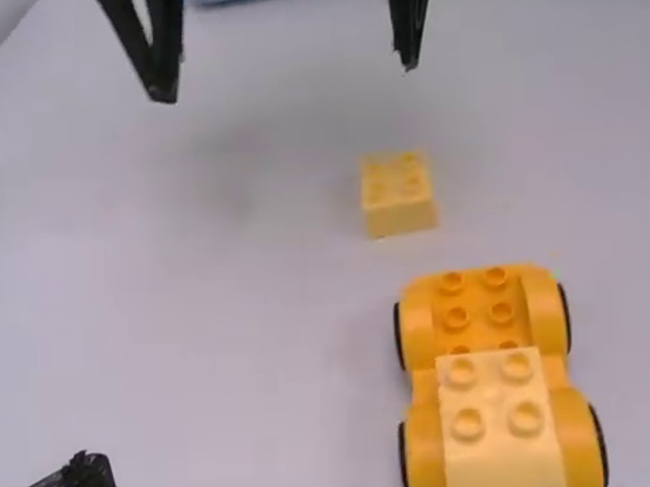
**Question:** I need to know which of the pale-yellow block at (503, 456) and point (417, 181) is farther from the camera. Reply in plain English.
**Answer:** It would be point (417, 181).

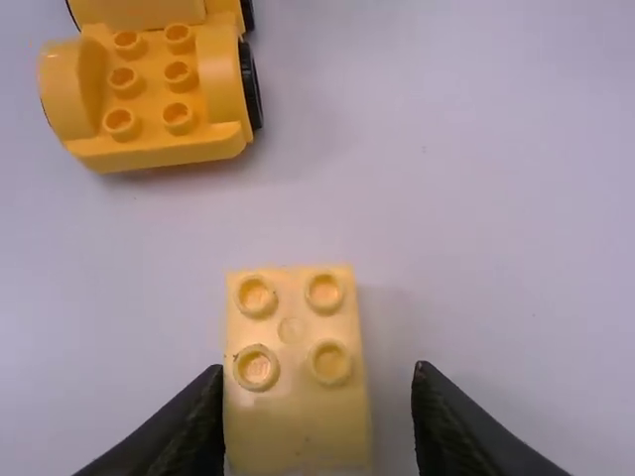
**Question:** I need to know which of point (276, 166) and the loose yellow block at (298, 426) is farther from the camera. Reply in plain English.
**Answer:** It would be point (276, 166).

